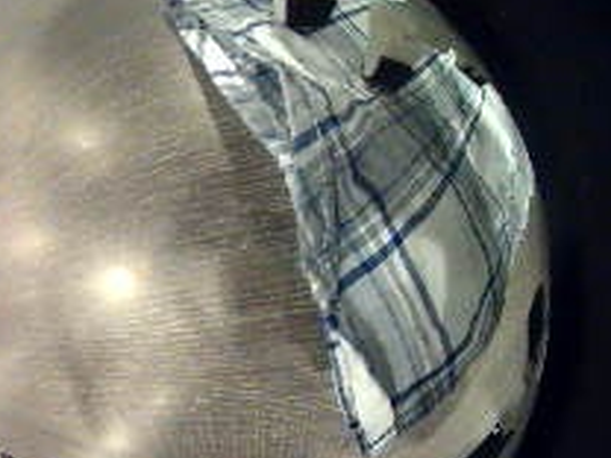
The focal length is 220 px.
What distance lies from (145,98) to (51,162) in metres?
0.05

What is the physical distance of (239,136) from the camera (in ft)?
0.23

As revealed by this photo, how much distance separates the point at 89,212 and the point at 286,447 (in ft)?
0.45

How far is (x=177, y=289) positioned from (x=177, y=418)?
6.4 centimetres

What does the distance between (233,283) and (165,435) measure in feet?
0.29

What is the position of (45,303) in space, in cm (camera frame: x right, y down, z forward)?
(-10.8, 2.9, 4.4)

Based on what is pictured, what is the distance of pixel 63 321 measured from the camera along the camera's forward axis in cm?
4.7

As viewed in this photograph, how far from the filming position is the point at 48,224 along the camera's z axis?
0.156 feet

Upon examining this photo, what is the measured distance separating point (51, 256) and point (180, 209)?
0.06m

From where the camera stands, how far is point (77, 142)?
53mm

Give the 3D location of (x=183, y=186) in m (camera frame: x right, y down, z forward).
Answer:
(-0.037, -0.016, 0.065)

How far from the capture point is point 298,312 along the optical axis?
7.6 centimetres

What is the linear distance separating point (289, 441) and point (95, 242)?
0.407 feet

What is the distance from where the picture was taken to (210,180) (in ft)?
0.22

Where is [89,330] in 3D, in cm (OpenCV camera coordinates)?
(-8.3, 4.0, 5.2)

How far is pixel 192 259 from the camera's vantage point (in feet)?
0.22

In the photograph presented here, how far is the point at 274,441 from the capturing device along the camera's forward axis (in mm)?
77

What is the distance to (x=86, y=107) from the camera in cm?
5.5
